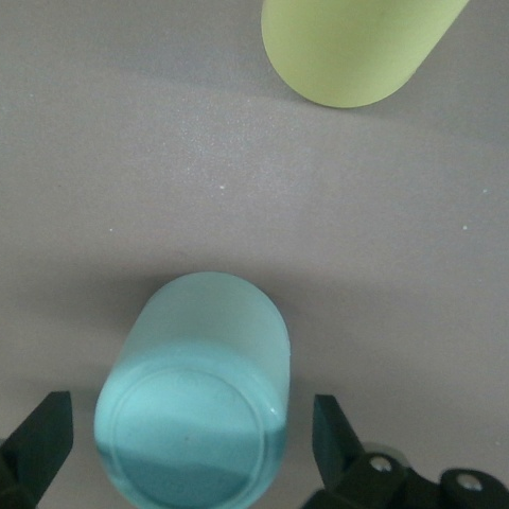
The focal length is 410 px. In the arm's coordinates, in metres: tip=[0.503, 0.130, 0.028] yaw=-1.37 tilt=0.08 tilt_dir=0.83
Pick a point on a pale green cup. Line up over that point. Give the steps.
Pale green cup: at (196, 415)
Spot straight below the gripper: (197, 405)
Offset right in the picture ≈ 0.006 m
Offset up in the picture ≈ 0.021 m, ignoring height (the point only appears below the landing spot because of the viewpoint)
Picture right, in the arm's axes = (cos(yaw), sin(yaw)) = (cos(-1.37), sin(-1.37)) = (0.199, -0.980)
Picture up, in the arm's axes = (-sin(yaw), cos(yaw)) = (0.980, 0.199)
Move = offset right × picture right + offset up × picture up = 0.006 × (0.199, -0.980) + 0.021 × (0.980, 0.199) = (0.022, -0.002) m
Target = tip + move = (0.503, 0.130) + (0.022, -0.002) = (0.525, 0.128) m
Length of the move = √(0.022² + (-0.002)²) = 0.022 m
Lined up before the move (within 0.02 m)? 0.022 ≥ 0.02, so no
